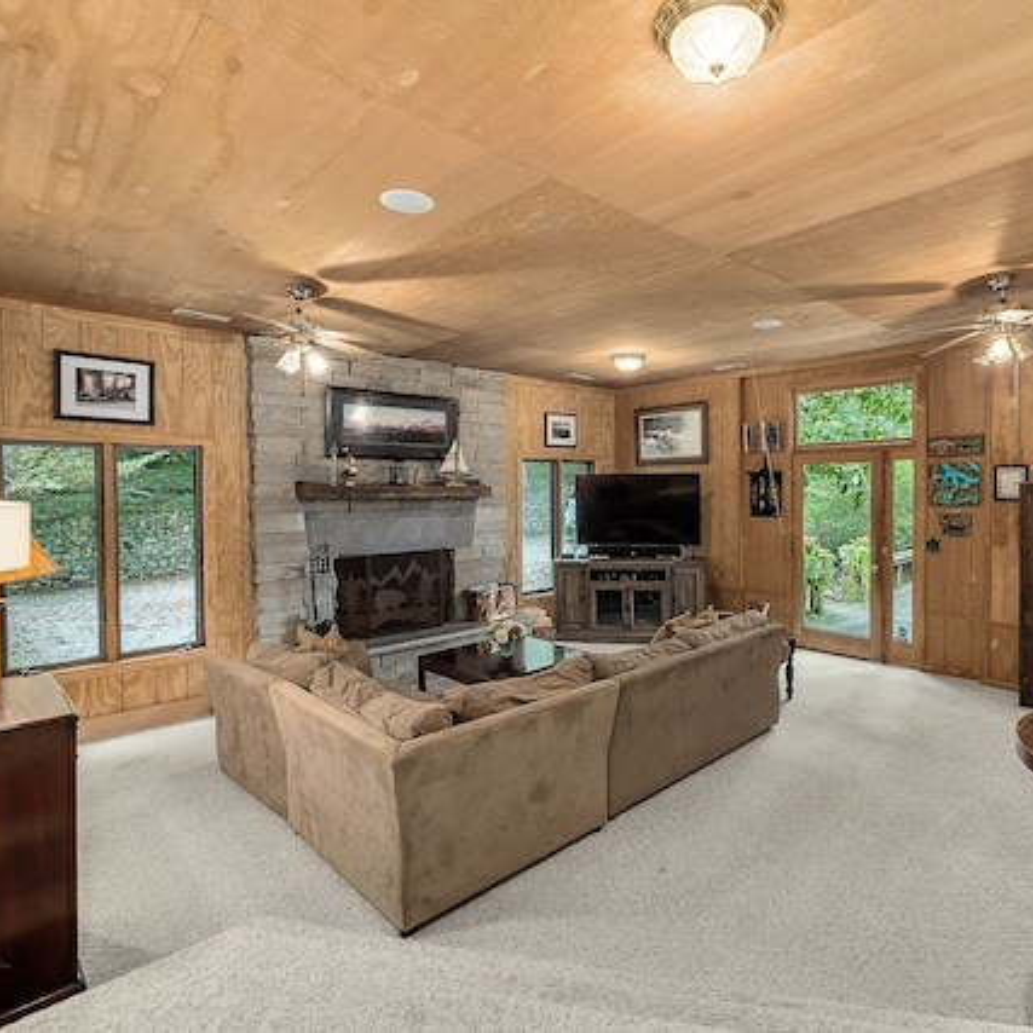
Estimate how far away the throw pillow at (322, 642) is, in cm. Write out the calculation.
Endpoints: (295, 635), (350, 646)
Actual span ~ 30.3 cm
Apparent span = sqrt((350 - 295)**2 + (646 - 635)**2) = 56 px
Focal length ~ 690 px
Depth = focal length * actual span / apparent span = 690 * 30.3 / 56 = 373.3 cm
